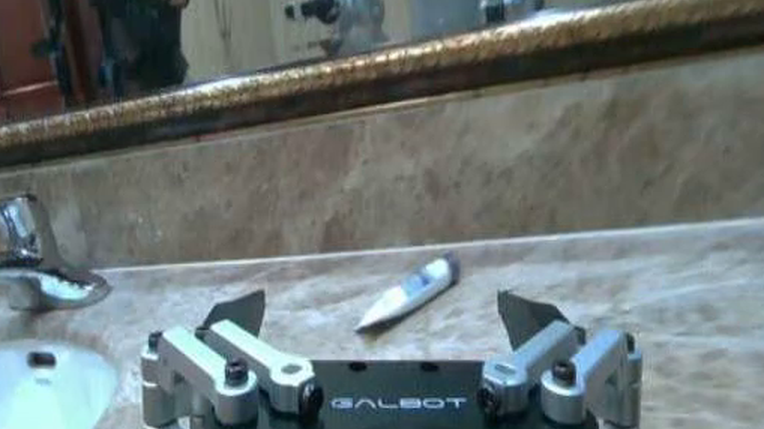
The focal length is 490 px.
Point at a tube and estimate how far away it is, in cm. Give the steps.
Pixel: (406, 296)
Edge pixels: (358, 326), (457, 264)
Span in pixels = sqrt((457 - 358)^2 + (326 - 264)^2) = 117 px
True span: about 11.1 cm
Depth = focal length * true span / span in pixels = 490 * 11.1 / 117 = 46.5 cm
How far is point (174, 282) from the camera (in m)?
0.620
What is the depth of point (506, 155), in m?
0.529
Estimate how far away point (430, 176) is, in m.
0.554
